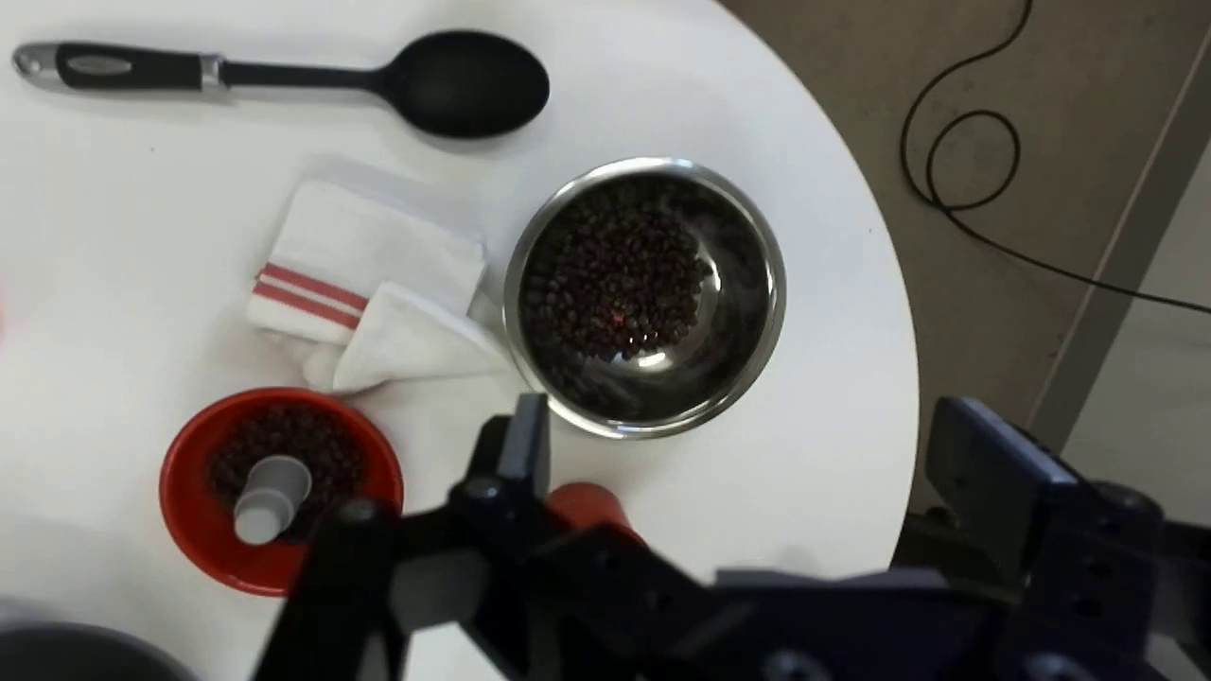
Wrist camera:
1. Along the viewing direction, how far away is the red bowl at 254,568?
Around 520 mm.
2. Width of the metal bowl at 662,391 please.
Looks like 194 mm.
